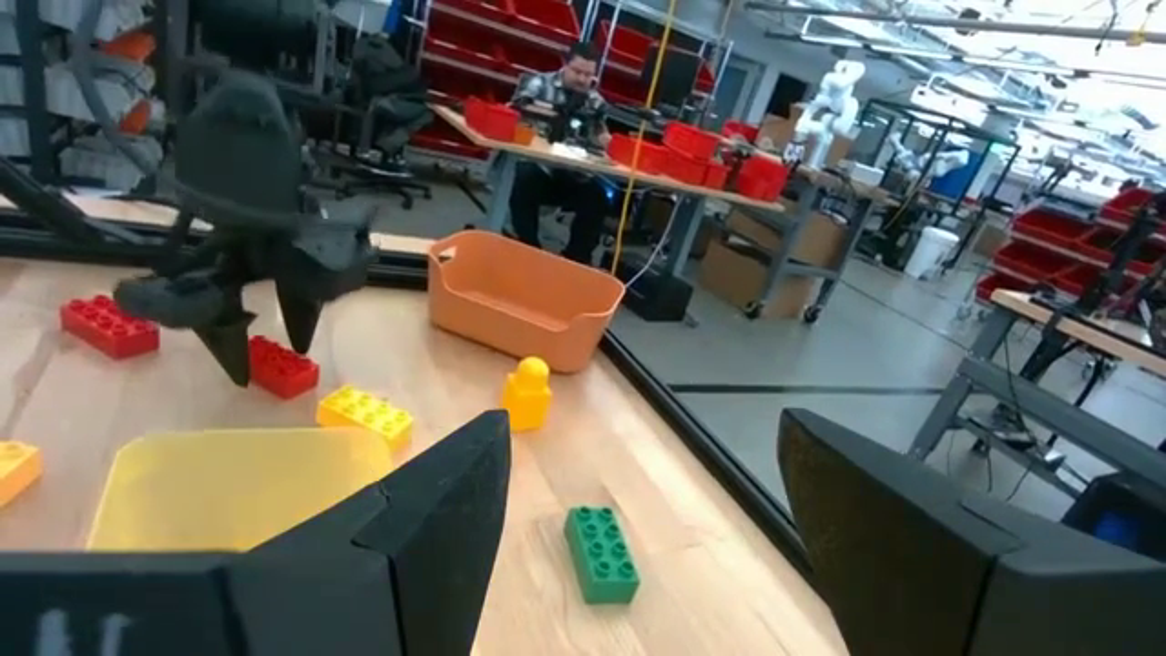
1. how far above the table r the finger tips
The tips are 23.1 centimeters up.
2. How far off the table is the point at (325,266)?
Its height is 12.5 centimeters.
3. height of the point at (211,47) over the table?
Its height is 23.6 centimeters.
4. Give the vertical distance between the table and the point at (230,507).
Its height is 2.0 centimeters.
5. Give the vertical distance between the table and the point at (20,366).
Its height is 0.0 centimeters.
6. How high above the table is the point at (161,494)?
Its height is 3.4 centimeters.
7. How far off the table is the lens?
The camera is at 28.8 centimeters.
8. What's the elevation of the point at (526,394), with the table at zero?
Its height is 3.3 centimeters.
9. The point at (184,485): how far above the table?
Its height is 3.7 centimeters.
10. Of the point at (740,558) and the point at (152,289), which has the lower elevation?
It's the point at (740,558).
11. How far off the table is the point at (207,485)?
Its height is 3.5 centimeters.
